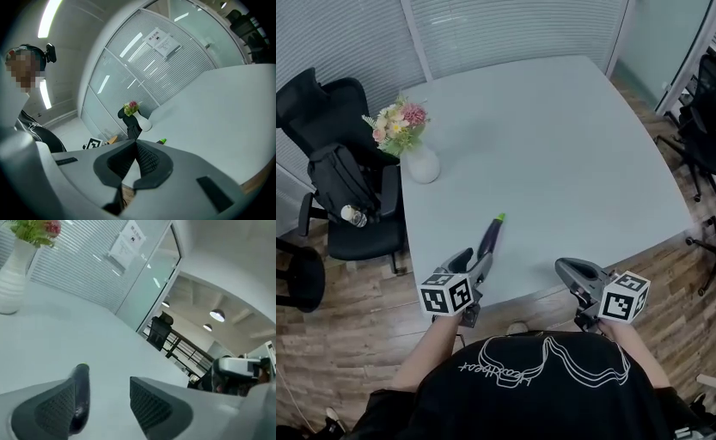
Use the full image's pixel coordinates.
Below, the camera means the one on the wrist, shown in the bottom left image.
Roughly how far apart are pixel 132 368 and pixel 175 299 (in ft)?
18.385

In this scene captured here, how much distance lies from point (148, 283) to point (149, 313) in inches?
26.93

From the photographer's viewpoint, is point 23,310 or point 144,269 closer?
point 23,310

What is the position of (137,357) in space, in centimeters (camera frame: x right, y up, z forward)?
(-0.1, -12.6, 51.0)

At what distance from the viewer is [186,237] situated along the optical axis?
1.718m

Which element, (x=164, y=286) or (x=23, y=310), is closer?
(x=23, y=310)

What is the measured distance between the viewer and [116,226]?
757 mm

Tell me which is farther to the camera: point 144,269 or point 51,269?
point 144,269

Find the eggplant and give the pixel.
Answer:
(82, 391)

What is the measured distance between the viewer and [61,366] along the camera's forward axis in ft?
0.636

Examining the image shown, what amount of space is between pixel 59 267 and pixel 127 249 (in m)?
0.723

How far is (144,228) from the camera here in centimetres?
99.3

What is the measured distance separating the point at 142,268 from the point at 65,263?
0.973 metres

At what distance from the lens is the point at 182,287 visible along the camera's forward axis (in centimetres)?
507.0

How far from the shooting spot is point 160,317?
195.2 centimetres

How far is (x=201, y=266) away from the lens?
78.94 inches

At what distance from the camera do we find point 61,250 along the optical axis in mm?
553

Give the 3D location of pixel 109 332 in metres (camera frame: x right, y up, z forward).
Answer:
(-0.149, -0.014, 0.572)
